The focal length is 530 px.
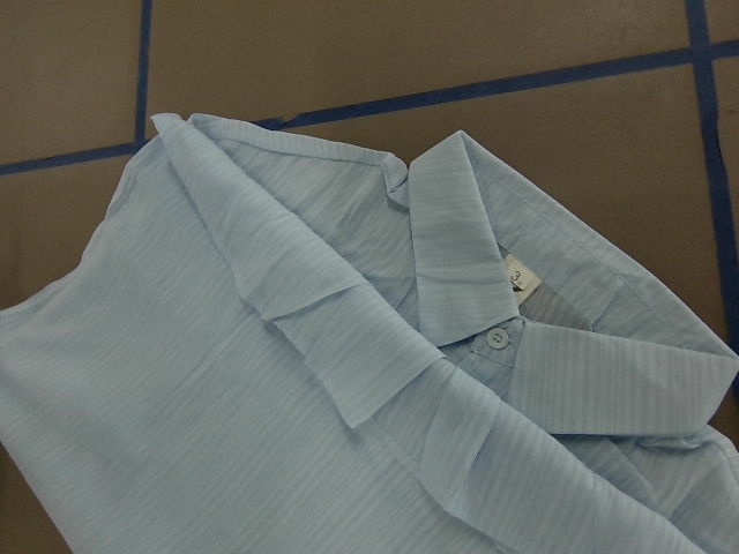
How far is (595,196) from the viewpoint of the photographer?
0.31 meters

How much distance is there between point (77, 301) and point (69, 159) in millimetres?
119

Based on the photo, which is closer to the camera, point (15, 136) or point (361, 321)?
point (361, 321)

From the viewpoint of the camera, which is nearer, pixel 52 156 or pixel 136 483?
pixel 136 483

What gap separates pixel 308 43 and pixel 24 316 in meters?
0.31

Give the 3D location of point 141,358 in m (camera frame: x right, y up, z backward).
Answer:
(-0.164, -0.059, -0.382)

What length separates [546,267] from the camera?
1.023 feet

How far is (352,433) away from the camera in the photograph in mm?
329

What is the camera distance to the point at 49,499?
0.38m

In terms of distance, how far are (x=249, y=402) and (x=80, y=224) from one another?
20.4 cm

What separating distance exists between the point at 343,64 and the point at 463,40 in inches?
3.28

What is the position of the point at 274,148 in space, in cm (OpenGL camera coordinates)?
(-6.7, 8.8, -36.9)

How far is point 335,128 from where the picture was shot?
1.201ft

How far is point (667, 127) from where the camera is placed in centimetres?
30.5

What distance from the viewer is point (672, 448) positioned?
27.8 cm

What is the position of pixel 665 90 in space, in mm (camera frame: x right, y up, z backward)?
(171, 107, -309)

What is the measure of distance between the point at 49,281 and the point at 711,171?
0.46m

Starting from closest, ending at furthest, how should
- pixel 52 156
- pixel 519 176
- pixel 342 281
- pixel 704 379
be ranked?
pixel 704 379 < pixel 519 176 < pixel 342 281 < pixel 52 156

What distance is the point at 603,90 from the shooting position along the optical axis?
0.32 metres

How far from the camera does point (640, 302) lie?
293 millimetres

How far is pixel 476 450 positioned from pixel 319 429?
99mm

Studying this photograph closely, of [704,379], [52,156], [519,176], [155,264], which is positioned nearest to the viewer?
[704,379]

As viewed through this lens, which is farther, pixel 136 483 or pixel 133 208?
pixel 133 208
